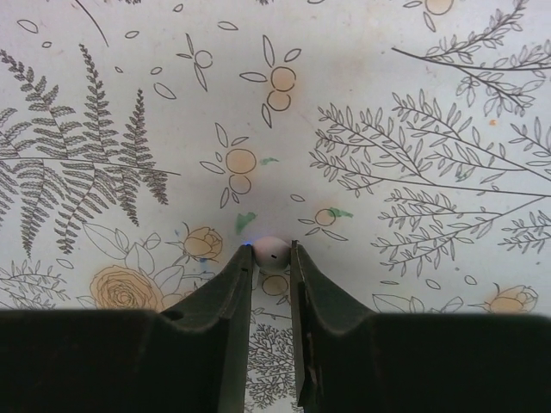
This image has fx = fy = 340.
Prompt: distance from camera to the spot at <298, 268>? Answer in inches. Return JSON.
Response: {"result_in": 4.6}

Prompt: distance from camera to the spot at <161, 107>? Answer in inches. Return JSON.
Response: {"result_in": 5.4}

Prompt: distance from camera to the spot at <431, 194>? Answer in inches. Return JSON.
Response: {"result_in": 5.4}

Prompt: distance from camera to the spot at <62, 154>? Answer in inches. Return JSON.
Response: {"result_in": 6.0}

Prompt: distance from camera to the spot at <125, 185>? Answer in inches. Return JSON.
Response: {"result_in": 6.0}

